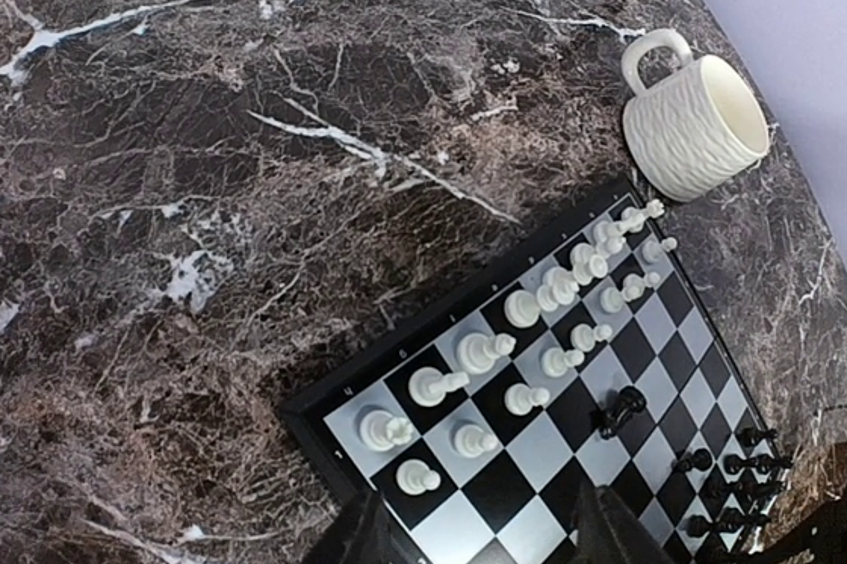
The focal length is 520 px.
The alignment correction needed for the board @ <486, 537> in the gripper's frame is 0.4 centimetres to the right and 13.3 centimetres down.
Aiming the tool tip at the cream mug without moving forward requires 16.0 centimetres to the right and 1.7 centimetres up.
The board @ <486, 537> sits 15.5 centimetres from the gripper's fingertips.
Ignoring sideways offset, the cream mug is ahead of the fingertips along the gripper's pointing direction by 28.7 centimetres.
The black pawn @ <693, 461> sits 26.0 centimetres from the gripper's fingertips.
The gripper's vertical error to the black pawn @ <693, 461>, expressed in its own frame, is 16.3 centimetres down.
